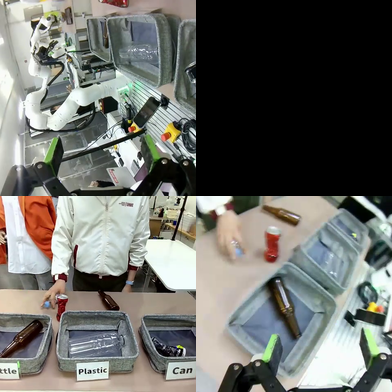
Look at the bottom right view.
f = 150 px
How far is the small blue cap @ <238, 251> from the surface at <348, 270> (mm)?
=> 460 mm
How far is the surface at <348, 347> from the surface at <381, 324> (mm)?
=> 199 mm
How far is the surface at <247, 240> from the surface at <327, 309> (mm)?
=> 398 mm
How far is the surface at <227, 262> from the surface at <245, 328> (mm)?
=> 237 mm
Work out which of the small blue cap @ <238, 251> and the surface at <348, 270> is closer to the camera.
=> The small blue cap @ <238, 251>
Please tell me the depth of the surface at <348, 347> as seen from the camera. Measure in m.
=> 0.675 m
